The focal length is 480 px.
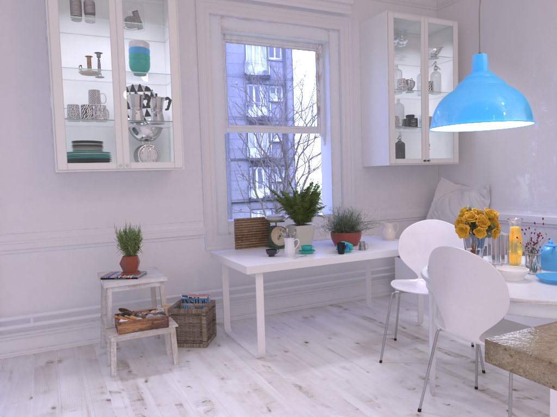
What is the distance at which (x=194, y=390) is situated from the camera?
2660 mm

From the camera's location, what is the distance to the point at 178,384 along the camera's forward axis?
8.98ft

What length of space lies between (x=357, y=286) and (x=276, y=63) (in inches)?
85.8

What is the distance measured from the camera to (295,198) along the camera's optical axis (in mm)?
3487

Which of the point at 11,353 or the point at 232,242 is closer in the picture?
the point at 11,353

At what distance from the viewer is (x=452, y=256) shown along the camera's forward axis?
2045 mm

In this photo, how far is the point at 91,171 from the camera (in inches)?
124

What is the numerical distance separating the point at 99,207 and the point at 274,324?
5.26 feet

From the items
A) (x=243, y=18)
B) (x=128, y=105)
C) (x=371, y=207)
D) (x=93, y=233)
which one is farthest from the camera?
(x=371, y=207)

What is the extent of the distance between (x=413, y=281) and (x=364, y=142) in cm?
166

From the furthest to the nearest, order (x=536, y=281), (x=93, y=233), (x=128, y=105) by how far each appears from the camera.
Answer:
(x=93, y=233), (x=128, y=105), (x=536, y=281)

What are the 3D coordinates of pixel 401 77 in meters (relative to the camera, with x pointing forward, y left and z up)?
(4.18, -1.07, 1.13)

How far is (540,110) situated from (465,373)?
2315 millimetres

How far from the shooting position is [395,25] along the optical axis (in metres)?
4.13

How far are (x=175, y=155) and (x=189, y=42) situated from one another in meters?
1.01

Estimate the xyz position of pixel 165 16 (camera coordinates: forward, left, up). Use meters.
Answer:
(3.28, 0.77, 1.31)

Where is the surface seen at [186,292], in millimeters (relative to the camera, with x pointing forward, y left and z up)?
(3837, 733, -668)

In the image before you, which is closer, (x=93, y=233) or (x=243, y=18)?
(x=93, y=233)

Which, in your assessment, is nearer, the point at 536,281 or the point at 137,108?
the point at 536,281

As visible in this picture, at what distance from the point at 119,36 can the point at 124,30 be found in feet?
0.16

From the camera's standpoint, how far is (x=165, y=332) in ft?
9.86

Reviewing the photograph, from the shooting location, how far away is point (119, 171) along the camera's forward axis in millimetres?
3559

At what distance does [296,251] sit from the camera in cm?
348
